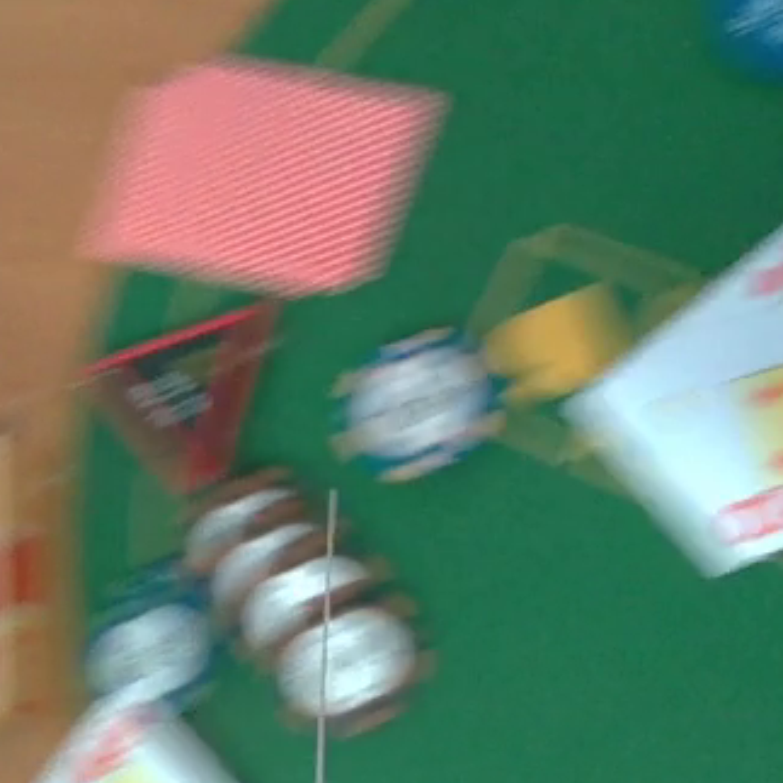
(1) Does the red-backed card at (x=260, y=175) measure narrower than 14 cm? Answer in JSON.
Solution: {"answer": true}
(2) Is it left or right that the red-backed card at (x=260, y=175) needs to move in order to be horizontally centred in the image? Answer in JSON.
Solution: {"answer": "right"}
